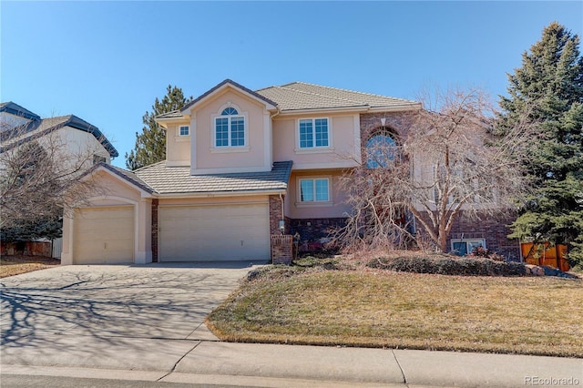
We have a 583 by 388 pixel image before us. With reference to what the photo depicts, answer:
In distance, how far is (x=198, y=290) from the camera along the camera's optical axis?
31.8 feet

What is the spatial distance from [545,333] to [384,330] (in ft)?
9.04

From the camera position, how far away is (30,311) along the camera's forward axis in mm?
8070

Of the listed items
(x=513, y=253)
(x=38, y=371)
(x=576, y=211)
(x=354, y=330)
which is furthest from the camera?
(x=513, y=253)

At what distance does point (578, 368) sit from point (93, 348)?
23.9ft

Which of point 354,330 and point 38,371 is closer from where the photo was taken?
point 38,371

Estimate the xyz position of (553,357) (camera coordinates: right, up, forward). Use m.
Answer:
(3.99, -2.49, 5.61)

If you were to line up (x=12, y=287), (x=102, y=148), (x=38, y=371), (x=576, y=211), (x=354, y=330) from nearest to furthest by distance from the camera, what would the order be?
(x=38, y=371)
(x=354, y=330)
(x=12, y=287)
(x=576, y=211)
(x=102, y=148)

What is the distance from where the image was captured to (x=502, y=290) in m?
9.19

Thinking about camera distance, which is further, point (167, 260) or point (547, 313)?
point (167, 260)

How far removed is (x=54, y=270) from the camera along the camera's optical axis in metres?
13.7

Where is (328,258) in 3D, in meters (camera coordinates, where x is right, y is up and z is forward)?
(1.39, -2.41, 13.84)

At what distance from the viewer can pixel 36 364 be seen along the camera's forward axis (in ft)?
18.0

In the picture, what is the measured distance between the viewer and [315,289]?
9.12 m

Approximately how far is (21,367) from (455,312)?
7.57 meters

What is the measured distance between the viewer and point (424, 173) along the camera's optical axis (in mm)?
13461

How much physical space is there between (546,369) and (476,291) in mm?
3890

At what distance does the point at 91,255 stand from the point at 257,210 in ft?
23.2

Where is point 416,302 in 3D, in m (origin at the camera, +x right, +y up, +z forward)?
(2.74, -2.38, 8.06)

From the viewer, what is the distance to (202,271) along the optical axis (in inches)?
482

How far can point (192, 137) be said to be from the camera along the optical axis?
16766mm

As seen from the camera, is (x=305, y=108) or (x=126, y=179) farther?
(x=305, y=108)

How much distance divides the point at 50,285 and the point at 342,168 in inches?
484
